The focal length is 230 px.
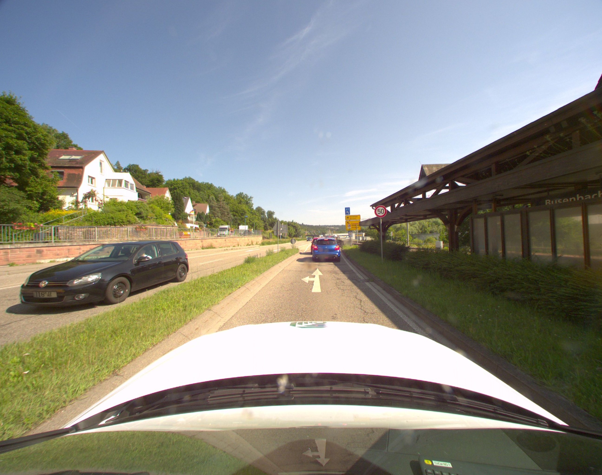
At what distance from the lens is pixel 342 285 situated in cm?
679

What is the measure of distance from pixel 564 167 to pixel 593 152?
0.47 meters

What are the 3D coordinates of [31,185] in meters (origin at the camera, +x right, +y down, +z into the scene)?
(-25.77, -4.67, 21.20)

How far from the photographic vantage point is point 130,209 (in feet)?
82.7

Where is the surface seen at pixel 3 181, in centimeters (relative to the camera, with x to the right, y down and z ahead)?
(-2959, -527, 2211)

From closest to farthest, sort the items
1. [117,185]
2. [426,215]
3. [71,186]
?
1. [426,215]
2. [71,186]
3. [117,185]

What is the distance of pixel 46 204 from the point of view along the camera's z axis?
77.1 ft

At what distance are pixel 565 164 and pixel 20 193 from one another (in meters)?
30.6

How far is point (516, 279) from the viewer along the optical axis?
4594mm

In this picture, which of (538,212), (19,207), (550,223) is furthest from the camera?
(19,207)

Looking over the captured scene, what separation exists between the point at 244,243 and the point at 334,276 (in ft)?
98.7

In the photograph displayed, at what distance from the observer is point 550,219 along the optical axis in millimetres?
5210

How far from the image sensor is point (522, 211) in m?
5.88

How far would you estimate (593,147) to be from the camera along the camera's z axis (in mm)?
4023

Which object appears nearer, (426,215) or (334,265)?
(334,265)

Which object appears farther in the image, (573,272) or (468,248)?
(468,248)

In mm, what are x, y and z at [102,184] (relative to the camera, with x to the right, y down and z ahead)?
(-28296, -7141, 31393)

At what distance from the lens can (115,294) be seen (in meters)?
5.28

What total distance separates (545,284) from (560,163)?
8.07 ft

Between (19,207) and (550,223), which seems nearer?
(550,223)

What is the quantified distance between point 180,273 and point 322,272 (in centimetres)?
525

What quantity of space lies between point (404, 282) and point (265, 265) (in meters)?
5.90

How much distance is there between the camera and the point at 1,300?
5634 mm
